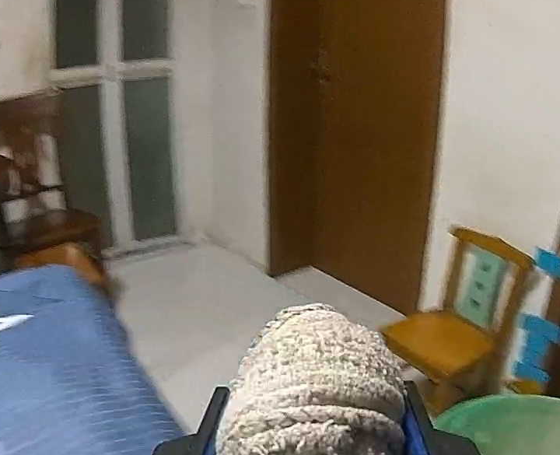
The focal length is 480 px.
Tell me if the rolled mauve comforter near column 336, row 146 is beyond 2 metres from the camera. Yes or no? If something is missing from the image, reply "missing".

missing

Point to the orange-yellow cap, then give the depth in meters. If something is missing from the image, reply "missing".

missing

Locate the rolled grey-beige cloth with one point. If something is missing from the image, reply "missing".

column 313, row 415

